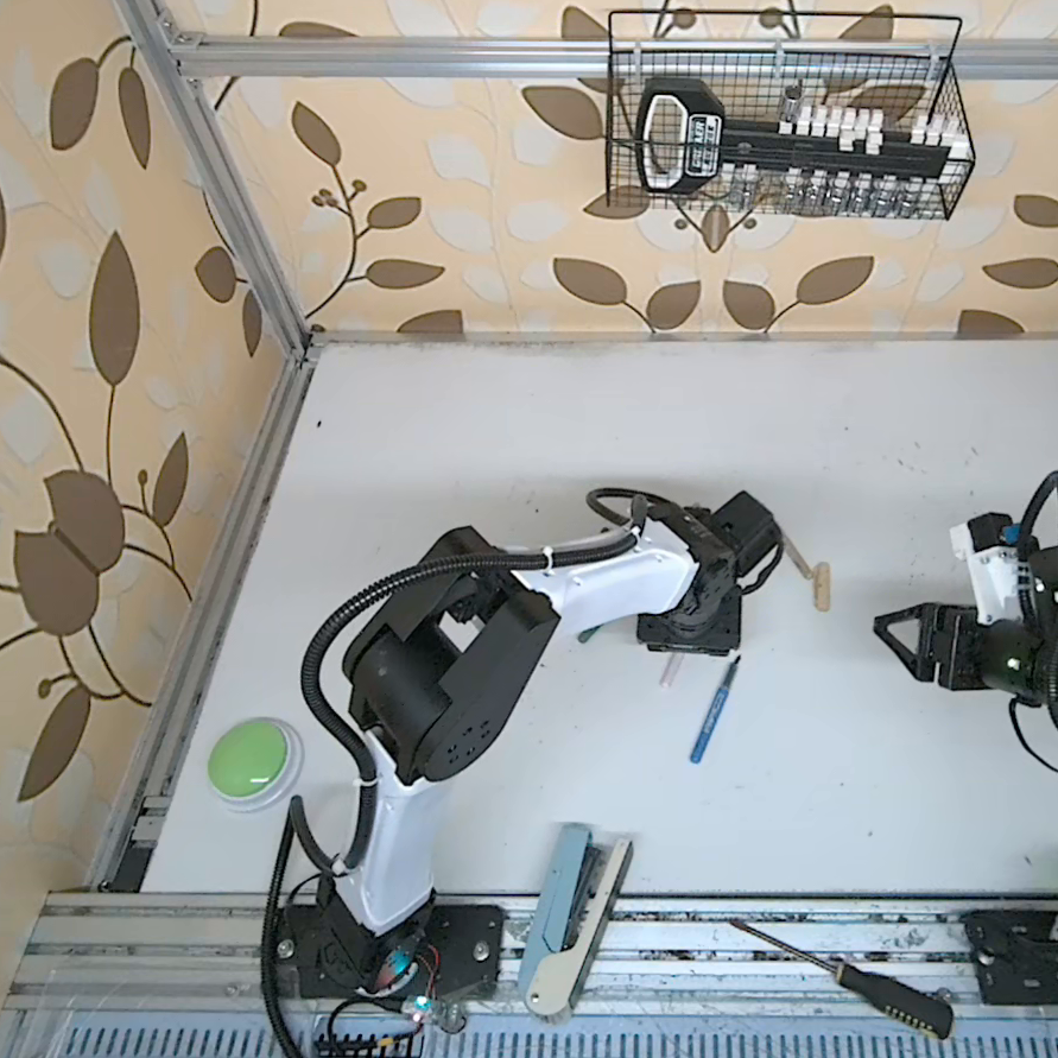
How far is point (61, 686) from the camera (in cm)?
80.2
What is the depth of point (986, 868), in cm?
80.1
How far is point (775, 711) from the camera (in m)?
0.894
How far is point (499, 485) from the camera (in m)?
1.077
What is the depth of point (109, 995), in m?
0.732
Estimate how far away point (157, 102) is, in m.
0.954
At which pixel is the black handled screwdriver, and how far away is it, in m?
(927, 1014), 0.703 m
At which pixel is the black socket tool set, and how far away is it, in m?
(809, 159), 0.858 m
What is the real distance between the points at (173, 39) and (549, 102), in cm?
39.3
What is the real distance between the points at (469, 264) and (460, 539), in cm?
69.7
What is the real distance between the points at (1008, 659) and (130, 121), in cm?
97.5
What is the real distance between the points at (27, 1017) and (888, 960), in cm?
72.6
